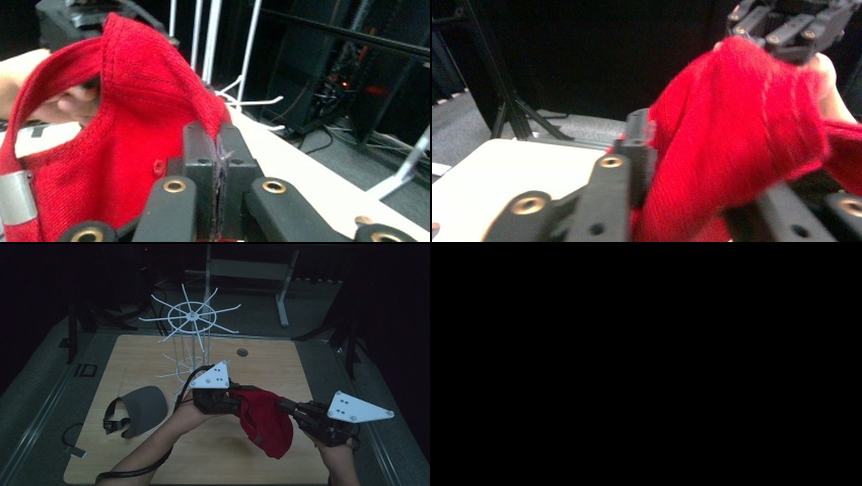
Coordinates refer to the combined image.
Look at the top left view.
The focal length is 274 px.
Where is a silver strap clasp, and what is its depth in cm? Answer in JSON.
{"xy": [13, 198], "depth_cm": 10.5}
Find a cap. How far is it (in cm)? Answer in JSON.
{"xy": [123, 125], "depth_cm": 13.7}
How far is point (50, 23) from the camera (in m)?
0.170
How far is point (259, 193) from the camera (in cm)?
7.0
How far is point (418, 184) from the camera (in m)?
1.581
